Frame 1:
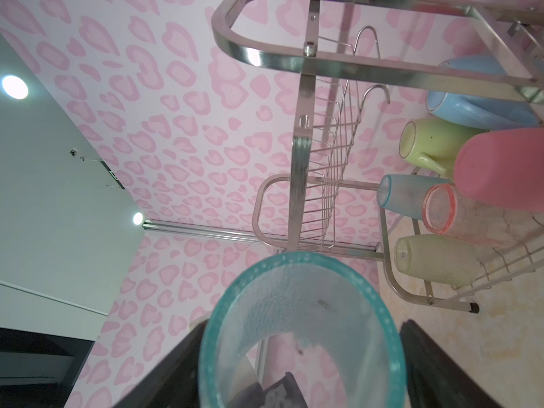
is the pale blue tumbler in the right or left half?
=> right
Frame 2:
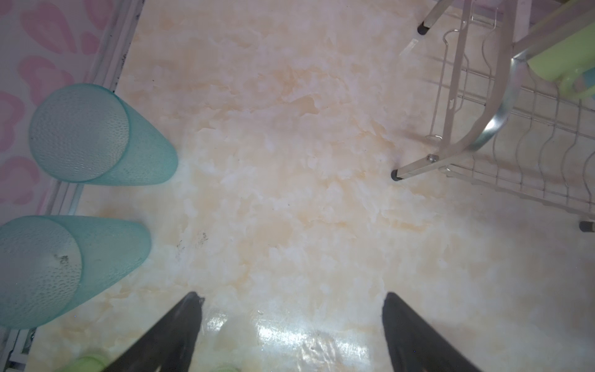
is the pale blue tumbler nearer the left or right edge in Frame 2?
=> left
